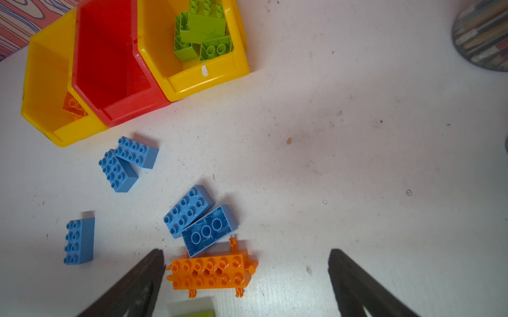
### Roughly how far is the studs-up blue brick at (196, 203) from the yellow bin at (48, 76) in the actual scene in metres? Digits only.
0.367

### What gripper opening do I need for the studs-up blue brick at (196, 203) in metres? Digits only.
0.030

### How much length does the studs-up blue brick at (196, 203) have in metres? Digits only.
0.067

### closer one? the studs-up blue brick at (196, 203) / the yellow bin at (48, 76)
studs-up blue brick

